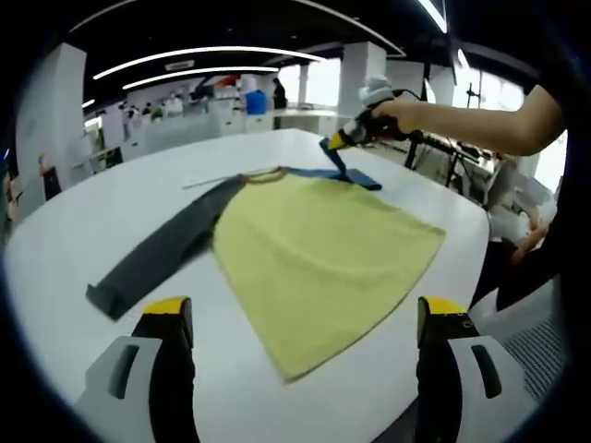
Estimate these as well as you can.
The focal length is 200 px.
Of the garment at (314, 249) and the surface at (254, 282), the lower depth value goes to the surface at (254, 282).
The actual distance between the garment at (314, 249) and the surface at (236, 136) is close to 93.5 centimeters.
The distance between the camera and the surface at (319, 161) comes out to 63.9 centimeters.
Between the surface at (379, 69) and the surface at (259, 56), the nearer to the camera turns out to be the surface at (379, 69).
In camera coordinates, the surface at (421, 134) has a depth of 70.2 centimeters.
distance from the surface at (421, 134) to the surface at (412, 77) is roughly 454.4 centimeters
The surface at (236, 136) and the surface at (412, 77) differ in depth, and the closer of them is the surface at (236, 136).
